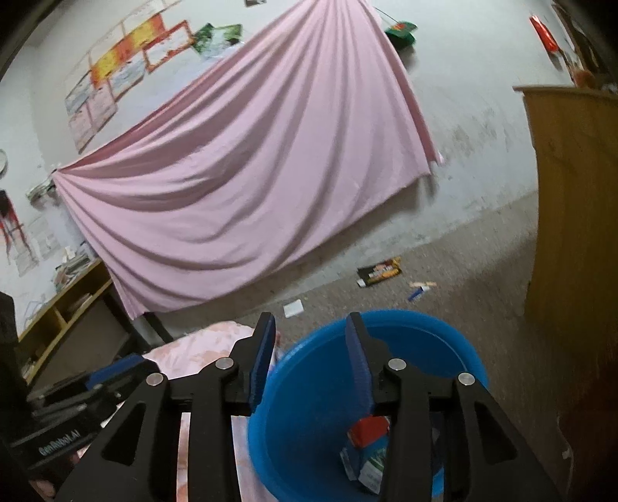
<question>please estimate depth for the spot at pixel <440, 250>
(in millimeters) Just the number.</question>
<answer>1063</answer>
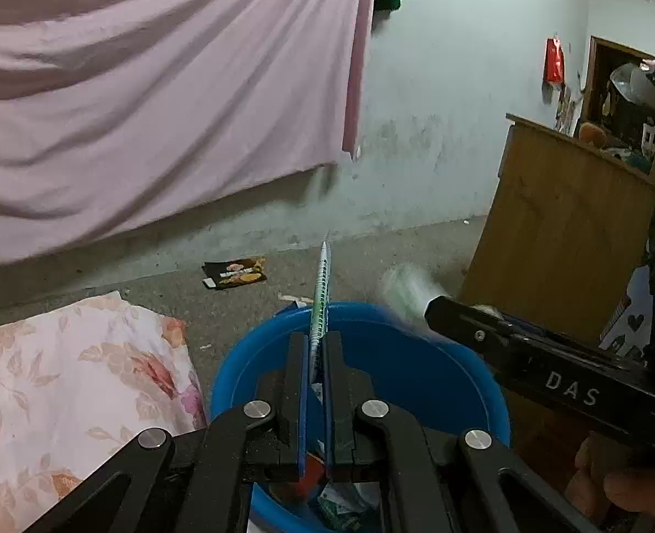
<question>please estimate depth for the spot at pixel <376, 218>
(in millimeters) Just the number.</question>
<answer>1551</answer>
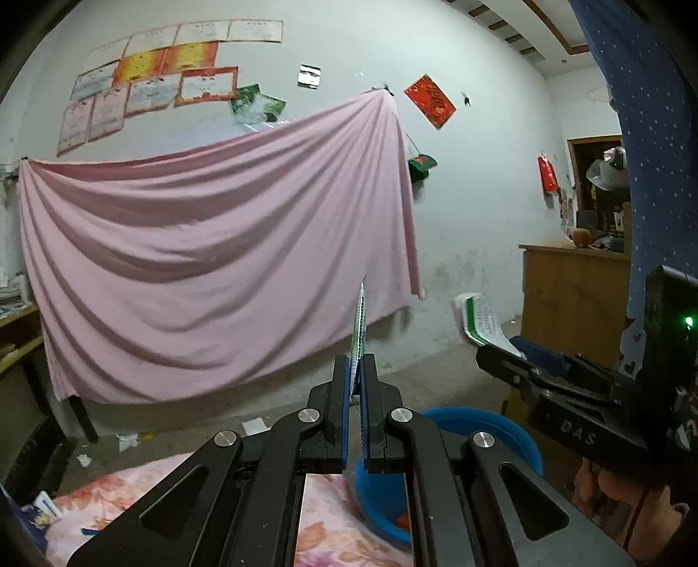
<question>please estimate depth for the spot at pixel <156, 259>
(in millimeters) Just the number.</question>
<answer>783</answer>
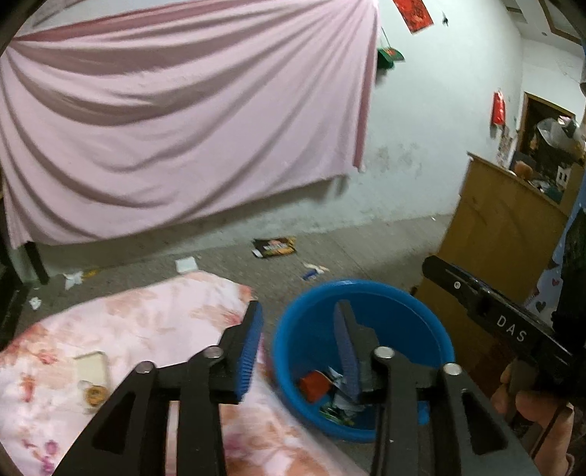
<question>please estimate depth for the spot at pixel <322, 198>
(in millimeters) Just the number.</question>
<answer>1292</answer>
